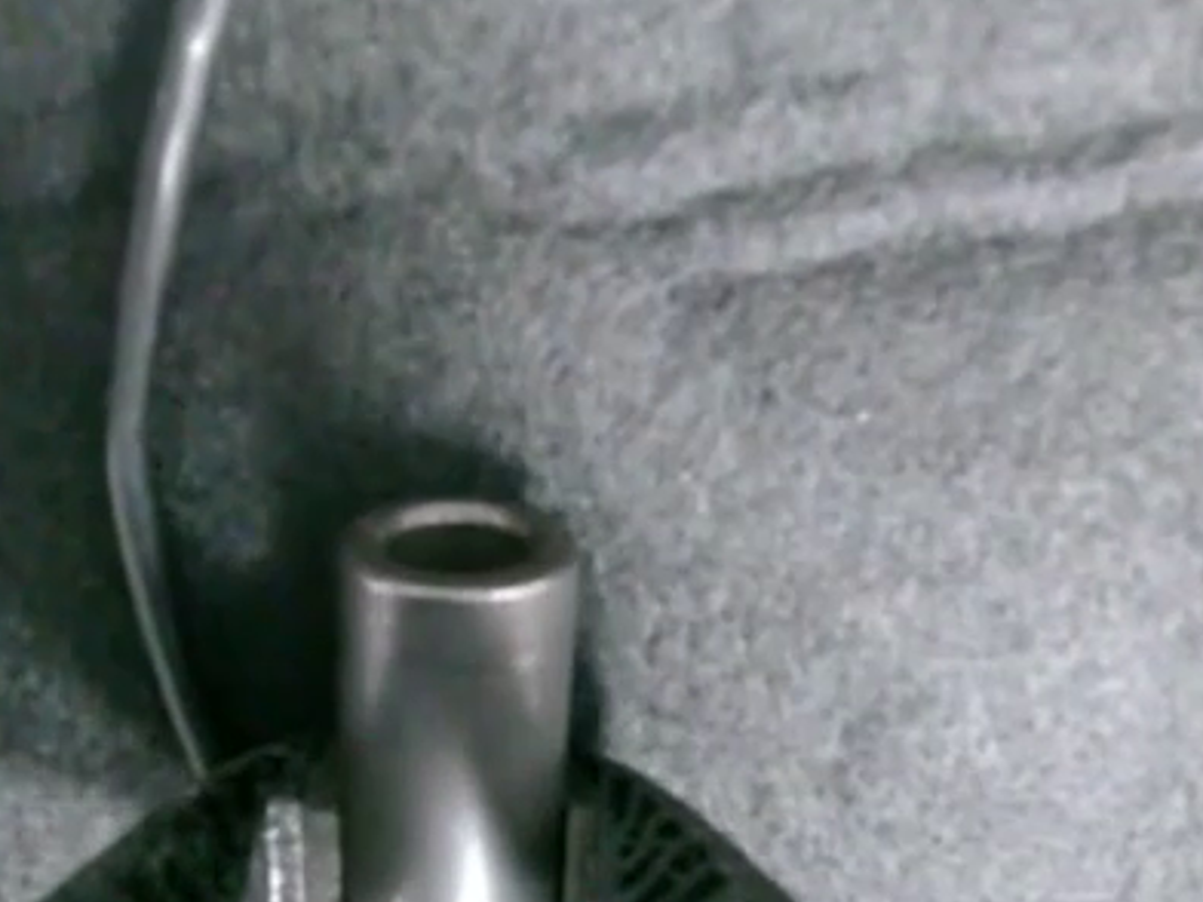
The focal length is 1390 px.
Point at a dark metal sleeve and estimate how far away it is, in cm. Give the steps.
Pixel: (452, 716)
Edge pixels: (340, 738), (570, 740)
Apparent size = √((570 - 340)² + (740 - 738)²) = 230 px
True size ≈ 2.1 cm
Distance = focal length · true size / apparent size = 1390 · 2.1 / 230 = 12.7 cm
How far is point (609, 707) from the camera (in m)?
0.15
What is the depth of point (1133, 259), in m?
0.14
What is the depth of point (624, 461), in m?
0.14
